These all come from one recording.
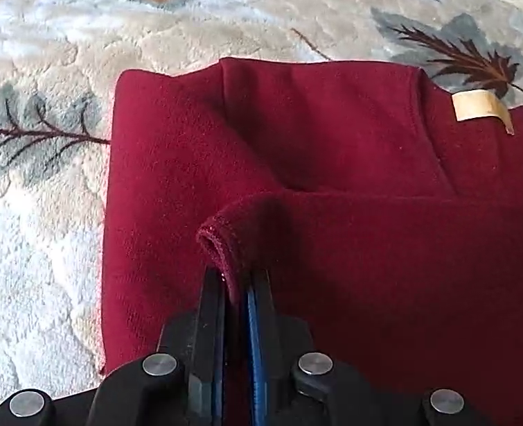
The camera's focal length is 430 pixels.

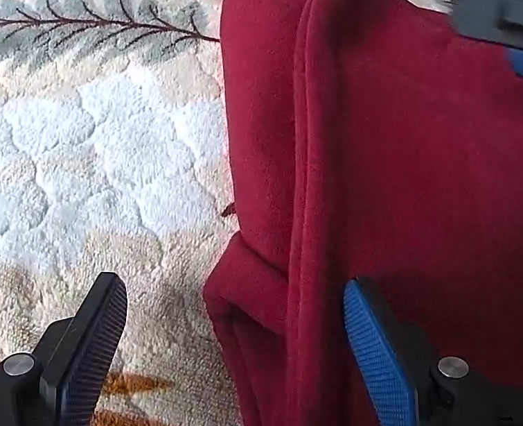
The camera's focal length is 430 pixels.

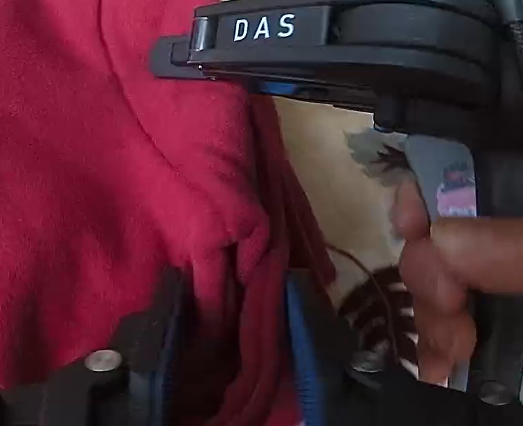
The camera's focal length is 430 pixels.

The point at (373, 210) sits twenty-six centimetres from the camera.
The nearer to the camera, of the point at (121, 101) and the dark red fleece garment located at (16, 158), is the dark red fleece garment located at (16, 158).
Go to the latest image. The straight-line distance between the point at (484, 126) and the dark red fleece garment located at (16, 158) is fourteen centimetres.
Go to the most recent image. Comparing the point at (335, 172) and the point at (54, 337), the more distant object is the point at (335, 172).
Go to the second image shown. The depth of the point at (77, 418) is seven centimetres.
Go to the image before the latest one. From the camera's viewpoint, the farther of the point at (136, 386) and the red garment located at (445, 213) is the red garment located at (445, 213).
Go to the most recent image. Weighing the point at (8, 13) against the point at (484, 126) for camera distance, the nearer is the point at (484, 126).
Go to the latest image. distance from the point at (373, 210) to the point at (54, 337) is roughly twenty-one centimetres
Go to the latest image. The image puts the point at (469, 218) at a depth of ten centimetres.
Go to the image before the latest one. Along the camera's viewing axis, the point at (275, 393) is twelve centimetres out.
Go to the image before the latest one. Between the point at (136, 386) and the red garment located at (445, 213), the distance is twelve centimetres.
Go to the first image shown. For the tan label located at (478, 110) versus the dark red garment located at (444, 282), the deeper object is the tan label.
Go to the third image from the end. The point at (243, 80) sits nineteen centimetres from the camera.
